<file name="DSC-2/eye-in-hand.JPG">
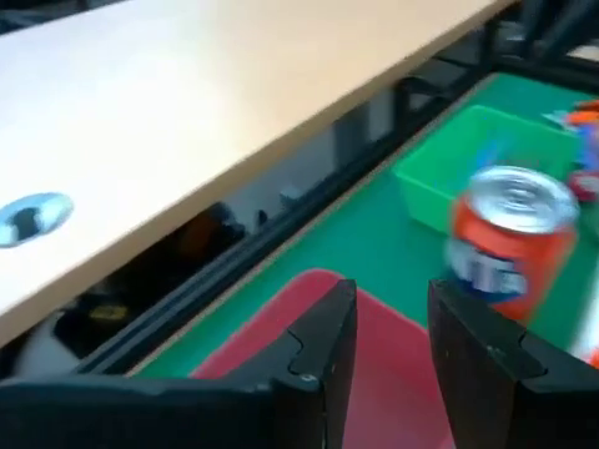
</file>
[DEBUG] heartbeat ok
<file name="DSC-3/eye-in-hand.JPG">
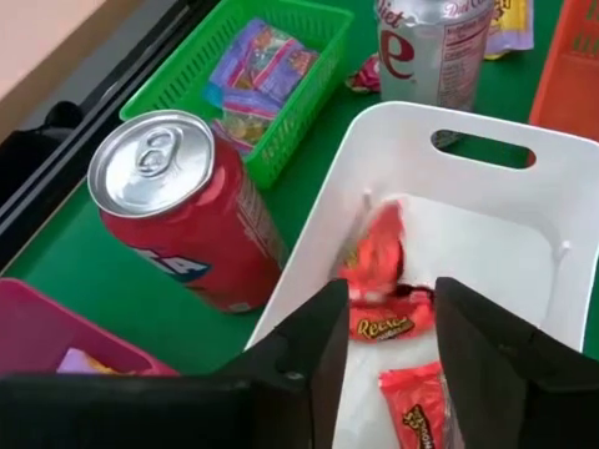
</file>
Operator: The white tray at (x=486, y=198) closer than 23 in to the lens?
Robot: yep
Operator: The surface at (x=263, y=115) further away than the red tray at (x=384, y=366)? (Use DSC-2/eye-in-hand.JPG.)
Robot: yep
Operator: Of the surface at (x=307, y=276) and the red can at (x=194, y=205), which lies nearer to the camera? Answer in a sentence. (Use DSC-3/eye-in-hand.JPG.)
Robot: Of the surface at (x=307, y=276) and the red can at (x=194, y=205), the lower depth value goes to the red can at (x=194, y=205).
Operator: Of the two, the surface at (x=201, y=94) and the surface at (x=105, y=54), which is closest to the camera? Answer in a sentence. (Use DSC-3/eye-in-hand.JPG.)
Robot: Of the surface at (x=105, y=54) and the surface at (x=201, y=94), the one nearer the lens is the surface at (x=201, y=94).
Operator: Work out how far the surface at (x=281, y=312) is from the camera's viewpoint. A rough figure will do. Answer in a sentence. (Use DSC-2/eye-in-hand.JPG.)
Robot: The range from the camera to the surface at (x=281, y=312) is 10 in.
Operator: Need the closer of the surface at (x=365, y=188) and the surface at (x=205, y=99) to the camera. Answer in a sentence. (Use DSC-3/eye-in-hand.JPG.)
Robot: Between the surface at (x=365, y=188) and the surface at (x=205, y=99), the lens is nearest to the surface at (x=365, y=188).
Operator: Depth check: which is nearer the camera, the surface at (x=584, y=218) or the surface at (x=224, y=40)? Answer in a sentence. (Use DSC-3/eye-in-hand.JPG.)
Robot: Between the surface at (x=224, y=40) and the surface at (x=584, y=218), the nearer to the camera turns out to be the surface at (x=584, y=218).
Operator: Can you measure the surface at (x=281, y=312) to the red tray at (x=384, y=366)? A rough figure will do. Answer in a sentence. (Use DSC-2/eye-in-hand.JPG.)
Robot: The 3D distance between the surface at (x=281, y=312) and the red tray at (x=384, y=366) comes to 3 in.
